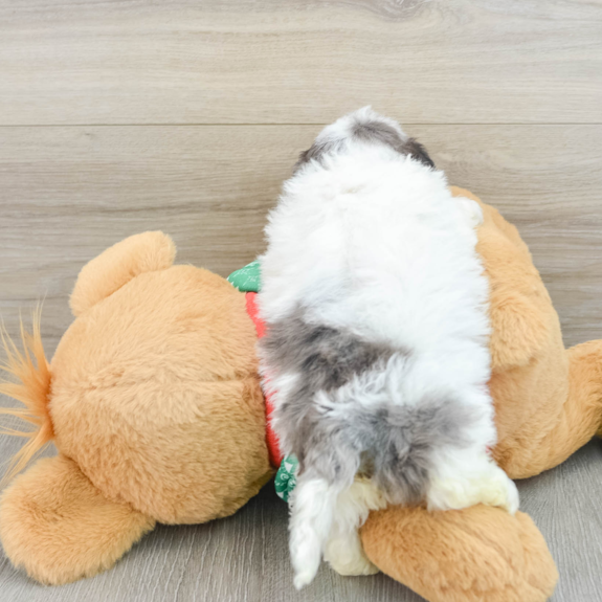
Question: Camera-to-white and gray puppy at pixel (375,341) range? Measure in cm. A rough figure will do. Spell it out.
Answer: Forty-four centimetres

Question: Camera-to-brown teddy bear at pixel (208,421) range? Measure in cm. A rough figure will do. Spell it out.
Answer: Forty-nine centimetres

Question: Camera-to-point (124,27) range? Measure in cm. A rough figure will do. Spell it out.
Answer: Sixty-one centimetres

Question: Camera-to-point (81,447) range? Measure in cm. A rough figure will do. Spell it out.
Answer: Fifty centimetres

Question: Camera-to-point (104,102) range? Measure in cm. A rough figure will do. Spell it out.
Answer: Sixty-three centimetres

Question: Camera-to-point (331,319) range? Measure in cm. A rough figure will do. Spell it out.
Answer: Forty-four centimetres

